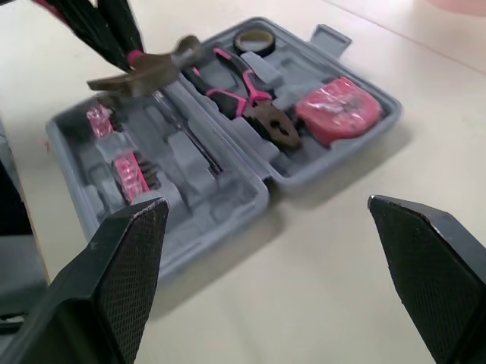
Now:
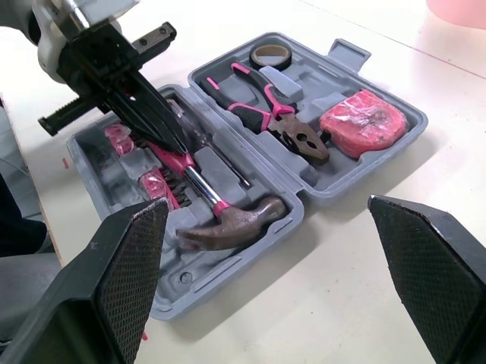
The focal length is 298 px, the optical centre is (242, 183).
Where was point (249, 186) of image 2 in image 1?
[219, 171]
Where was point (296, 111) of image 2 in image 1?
[273, 97]
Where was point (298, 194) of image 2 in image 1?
[265, 180]
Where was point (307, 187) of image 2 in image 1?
[274, 174]
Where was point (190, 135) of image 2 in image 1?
[166, 119]
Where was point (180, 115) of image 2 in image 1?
[159, 100]
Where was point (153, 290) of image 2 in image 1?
on the gripper
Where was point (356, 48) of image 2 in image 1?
[338, 35]
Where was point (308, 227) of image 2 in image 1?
[274, 213]
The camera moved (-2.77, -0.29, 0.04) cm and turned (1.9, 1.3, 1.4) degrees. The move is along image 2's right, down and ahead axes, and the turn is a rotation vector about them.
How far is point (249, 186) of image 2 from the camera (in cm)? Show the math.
In image 1: (219, 171)
Lens distortion: small
Corrected for the turn = (219, 171) rotated by (-1.9, -1.3, -1.4) degrees = (212, 182)
Shift in x = 212 - 249 = -37 px
Pixels from centre = 212 - 242 = -30 px
Depth = (focal length * move right - pixels from centre * move ahead) / shift = (298 * (-2.77) - (-30) * 0.04) / (-37) = (-825.46 - (-1.2)) / (-37) = -824.26 / (-37) = 22.3 cm
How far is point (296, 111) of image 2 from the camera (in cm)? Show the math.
In image 1: (273, 97)
Lens distortion: small
Corrected for the turn = (273, 97) rotated by (-1.9, -1.3, -1.4) degrees = (264, 107)
Shift in x = 264 - 296 = -32 px
Pixels from centre = 264 - 242 = 22 px
Depth = (focal length * move right - pixels from centre * move ahead) / shift = (298 * (-2.77) - 22 * 0.04) / (-32) = (-825.46 - 0.88) / (-32) = -826.34 / (-32) = 25.8 cm
